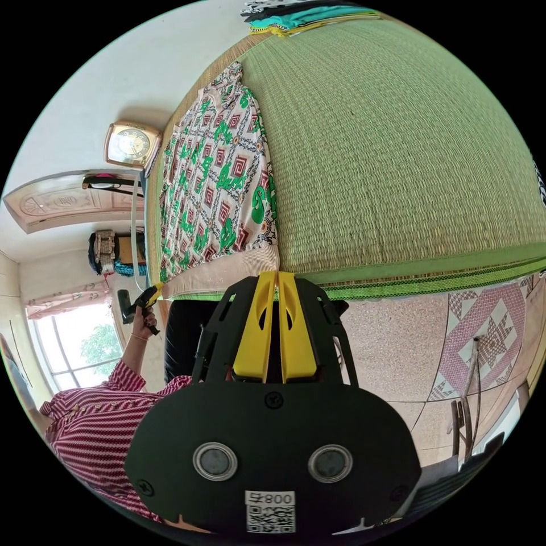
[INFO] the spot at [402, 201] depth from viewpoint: 11.4 centimeters.
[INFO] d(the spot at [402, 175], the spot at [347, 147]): 7.0 centimeters.
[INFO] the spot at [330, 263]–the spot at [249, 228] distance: 12.7 centimeters.
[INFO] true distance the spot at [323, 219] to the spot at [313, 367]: 15.4 centimeters.
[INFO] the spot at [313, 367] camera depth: 6.2 centimeters.
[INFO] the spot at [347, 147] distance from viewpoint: 13.3 centimeters.
